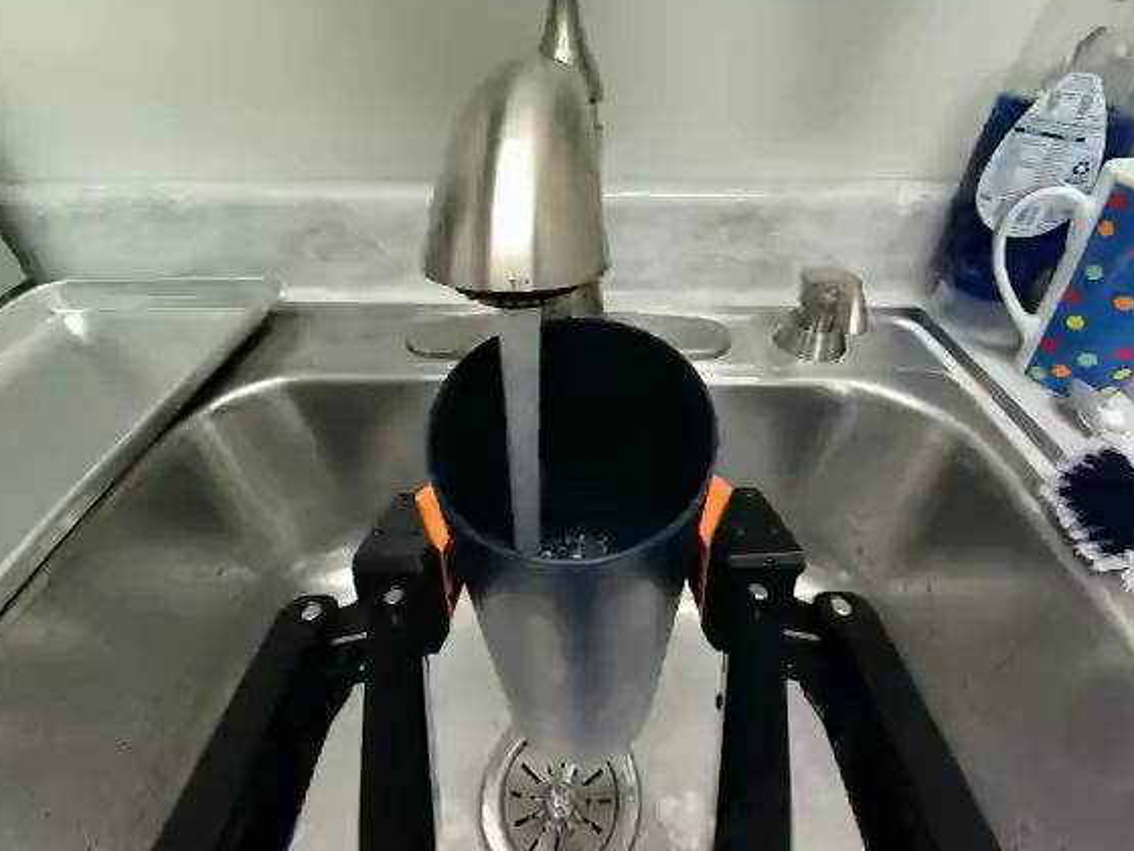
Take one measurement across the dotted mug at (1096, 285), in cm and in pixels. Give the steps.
Physical span ≈ 13.3 cm
Endpoints: (1096, 183), (1096, 388)
Apparent span = 388 − 183 = 205 px
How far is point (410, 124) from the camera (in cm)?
39.8
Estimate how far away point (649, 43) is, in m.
0.359
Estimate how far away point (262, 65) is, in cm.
37.2
